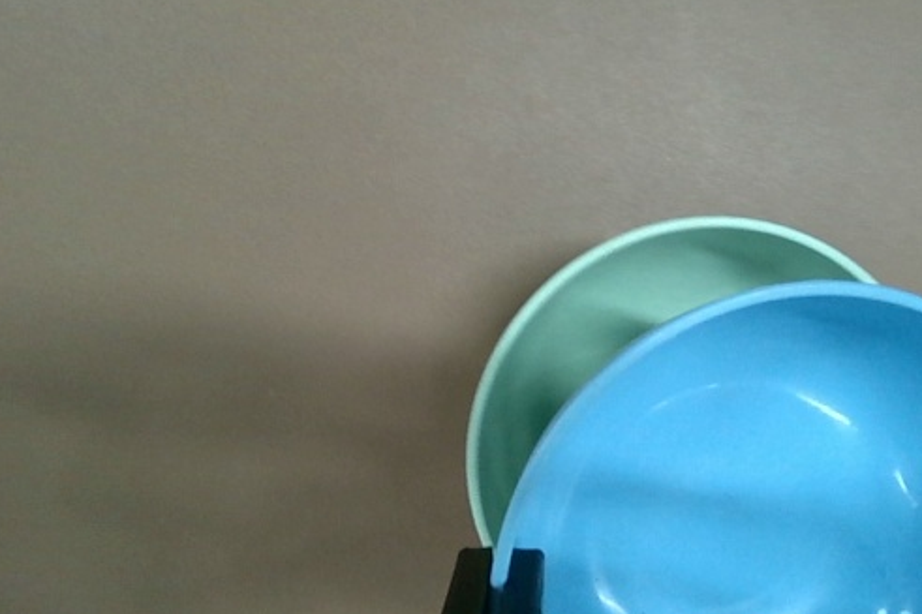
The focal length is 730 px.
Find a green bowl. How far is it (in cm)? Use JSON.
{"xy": [663, 269], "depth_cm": 22.7}
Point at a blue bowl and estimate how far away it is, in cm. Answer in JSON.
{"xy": [817, 487], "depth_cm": 18.6}
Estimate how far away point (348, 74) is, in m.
0.235
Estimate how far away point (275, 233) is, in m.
0.239
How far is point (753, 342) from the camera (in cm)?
17.4
